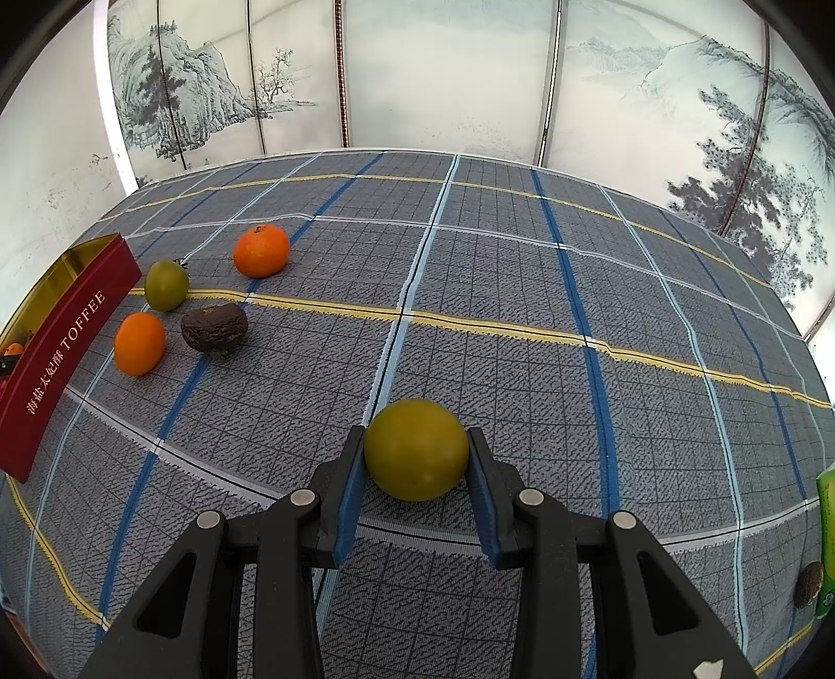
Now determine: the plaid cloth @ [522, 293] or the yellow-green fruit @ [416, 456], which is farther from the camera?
plaid cloth

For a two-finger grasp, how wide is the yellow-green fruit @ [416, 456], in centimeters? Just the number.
3

